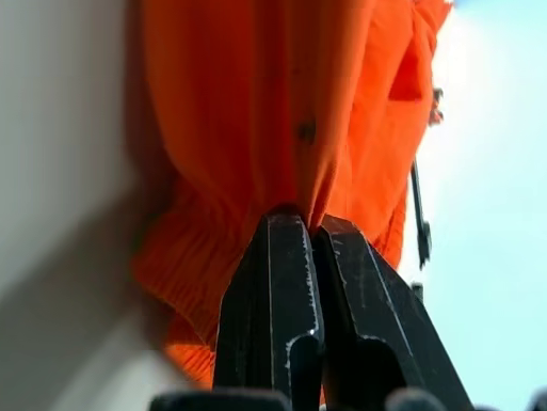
I wonder if pixel column 317, row 176 is further away from the camera than pixel column 171, row 343. -> no
What's the camera's distance to pixel column 296, row 200? Roughly is fine. -> The depth is 0.08 meters.
What depth would a depth sensor at the camera report for pixel column 351, row 65? Roughly is fine. -> Pixel column 351, row 65 sits about 0.07 meters away.
For this image, determine the depth of pixel column 264, row 297. Roughly is fine. -> 0.06 meters.
Which sits further from the lens, pixel column 207, row 226 or pixel column 283, row 251? -> That would be pixel column 207, row 226.
